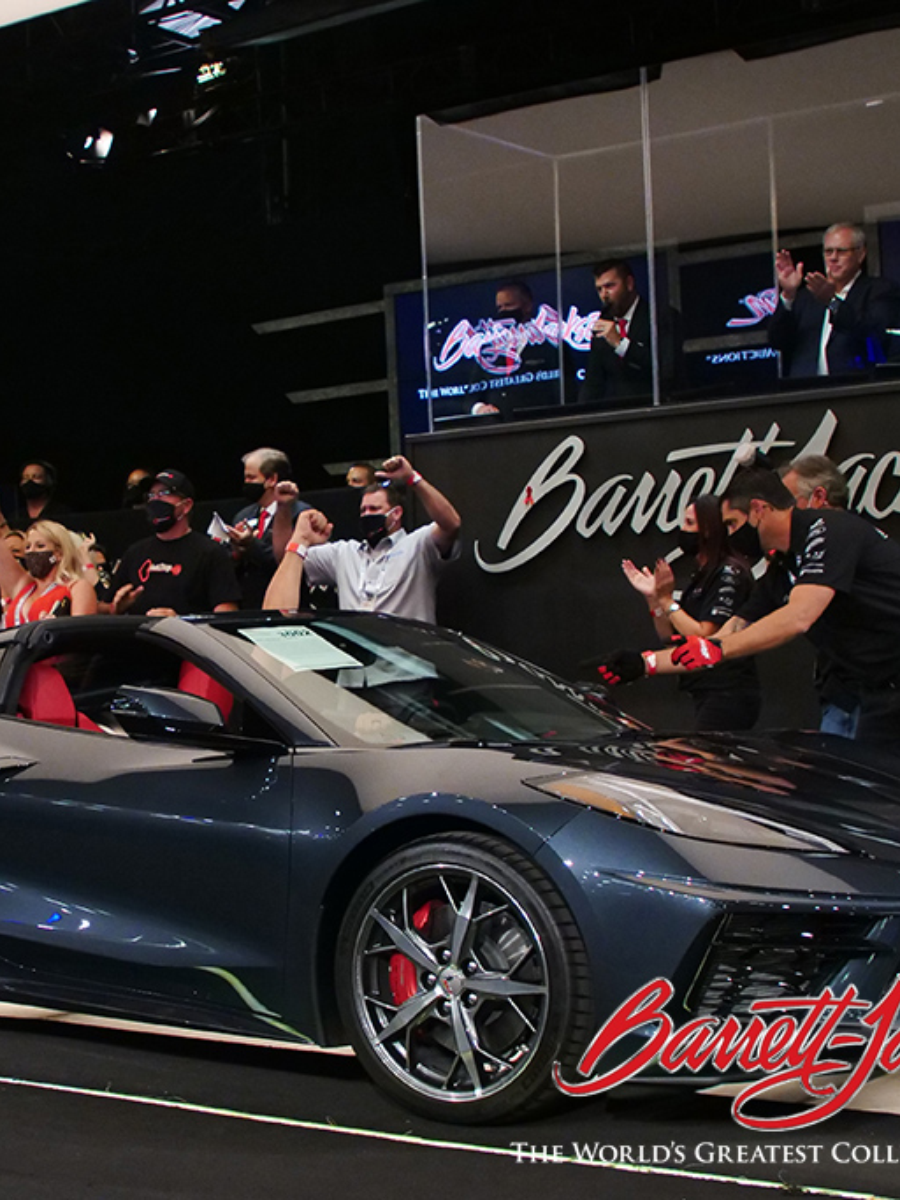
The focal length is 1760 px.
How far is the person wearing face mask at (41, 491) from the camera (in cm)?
946.1
